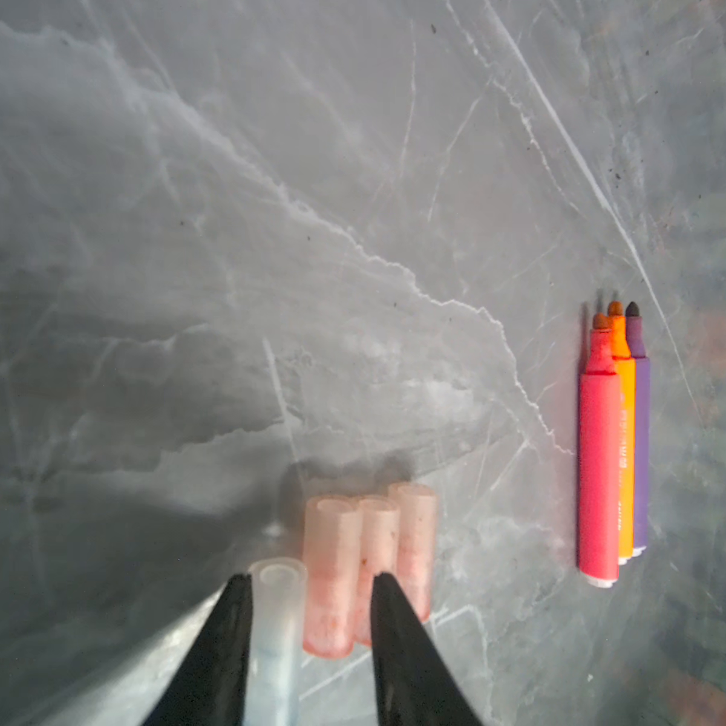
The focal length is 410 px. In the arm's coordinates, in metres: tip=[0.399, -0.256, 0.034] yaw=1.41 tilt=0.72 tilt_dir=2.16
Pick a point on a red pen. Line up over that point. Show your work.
Red pen: pixel (598, 535)
Where the gripper would land: (273, 568)
Error right in the picture ~ 0.170 m
Error up in the picture ~ -0.025 m (measured in the arm's xy plane; from this camera angle, the point appears above the landing spot)
Picture right, in the arm's axes = (cos(yaw), sin(yaw)) = (cos(1.41), sin(1.41)) = (0.160, 0.987)
Picture up, in the arm's axes = (-sin(yaw), cos(yaw)) = (-0.987, 0.160)
Move = error right * picture right + error up * picture up = 0.170 * (0.160, 0.987) + (-0.025) * (-0.987, 0.160) = (0.052, 0.164) m
Goal = tip + move = (0.399, -0.256) + (0.052, 0.164) = (0.451, -0.092) m
Distance to move = sqrt(0.052**2 + 0.164**2) = 0.172 m
Lined up already (within 0.02 m)? 0.172 >= 0.02, so no
